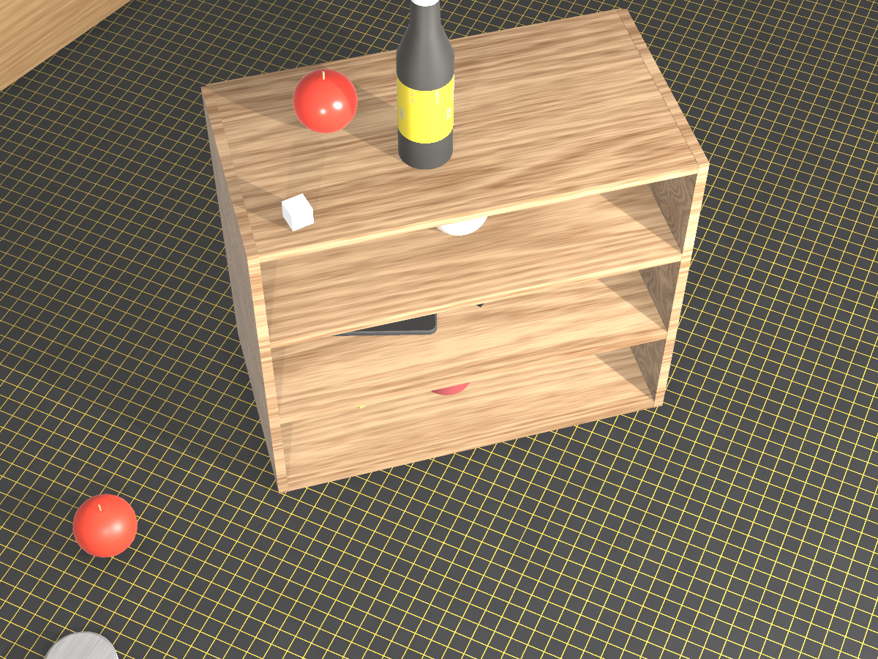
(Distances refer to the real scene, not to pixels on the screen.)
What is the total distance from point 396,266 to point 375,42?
2.595 feet

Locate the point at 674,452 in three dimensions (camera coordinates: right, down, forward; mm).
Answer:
(302, 157, 2043)

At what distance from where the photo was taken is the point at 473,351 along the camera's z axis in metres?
1.943

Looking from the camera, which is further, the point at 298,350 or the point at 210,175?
the point at 210,175

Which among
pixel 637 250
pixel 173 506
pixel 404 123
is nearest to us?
pixel 404 123

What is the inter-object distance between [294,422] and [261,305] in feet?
1.213

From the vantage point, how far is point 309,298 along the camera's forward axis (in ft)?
5.921

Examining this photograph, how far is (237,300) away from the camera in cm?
200.0

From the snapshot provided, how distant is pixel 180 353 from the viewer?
2.138 metres

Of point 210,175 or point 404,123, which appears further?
point 210,175

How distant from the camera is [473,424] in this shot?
2053 millimetres

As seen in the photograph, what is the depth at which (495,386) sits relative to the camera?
6.859ft

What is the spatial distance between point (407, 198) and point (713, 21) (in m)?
1.043

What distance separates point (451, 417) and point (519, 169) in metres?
0.443

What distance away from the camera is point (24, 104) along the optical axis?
243.6 centimetres

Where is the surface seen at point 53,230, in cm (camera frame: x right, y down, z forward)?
(-55.0, -14.1, 227.5)

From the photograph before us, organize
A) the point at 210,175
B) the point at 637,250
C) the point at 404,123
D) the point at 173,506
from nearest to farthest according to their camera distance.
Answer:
1. the point at 404,123
2. the point at 637,250
3. the point at 173,506
4. the point at 210,175

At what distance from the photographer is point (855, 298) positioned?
220.4 cm

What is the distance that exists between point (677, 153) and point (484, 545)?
0.543m

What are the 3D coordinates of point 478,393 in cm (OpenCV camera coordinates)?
(5.1, 8.4, 208.4)

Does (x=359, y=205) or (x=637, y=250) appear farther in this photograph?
(x=637, y=250)

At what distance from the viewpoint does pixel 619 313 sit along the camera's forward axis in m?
1.982

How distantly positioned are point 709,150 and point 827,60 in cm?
28.8
